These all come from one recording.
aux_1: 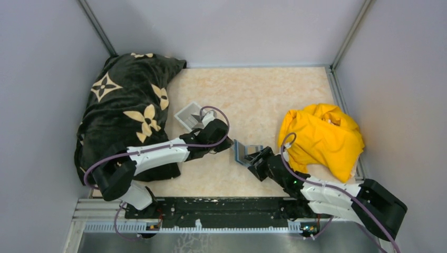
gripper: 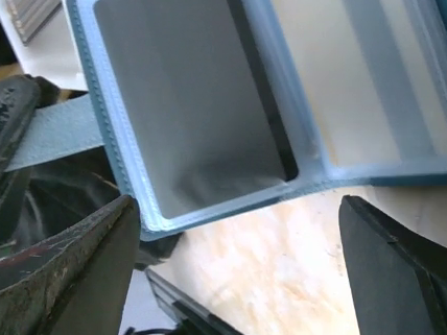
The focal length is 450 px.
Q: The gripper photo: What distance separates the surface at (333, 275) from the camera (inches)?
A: Approx. 7.8 inches
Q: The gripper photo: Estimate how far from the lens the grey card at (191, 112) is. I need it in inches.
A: Approx. 6.2 inches
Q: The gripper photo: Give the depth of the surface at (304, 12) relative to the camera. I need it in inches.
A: Approx. 5.3 inches
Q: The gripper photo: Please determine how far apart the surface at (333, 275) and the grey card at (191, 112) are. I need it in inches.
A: Approx. 3.9 inches
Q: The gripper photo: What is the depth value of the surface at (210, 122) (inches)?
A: Approx. 6.2 inches
